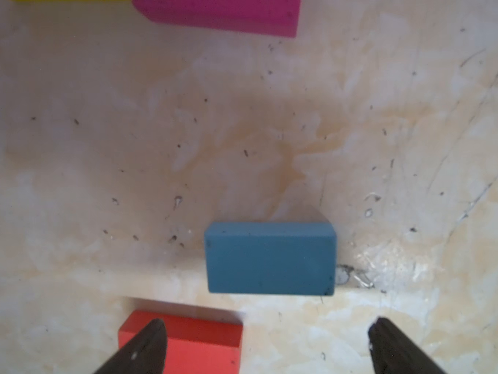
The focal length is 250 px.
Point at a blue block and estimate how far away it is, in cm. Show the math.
Location: (260, 257)
Edge pixels: (205, 258), (335, 258)
Apparent span = 335 - 205 = 130 px
Real span: about 5.7 cm
Distance from the camera = focal length * real span / apparent span = 250 * 5.7 / 130 = 11.0 cm
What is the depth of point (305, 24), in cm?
10.0
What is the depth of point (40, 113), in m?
0.113
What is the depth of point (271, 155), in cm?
11.2
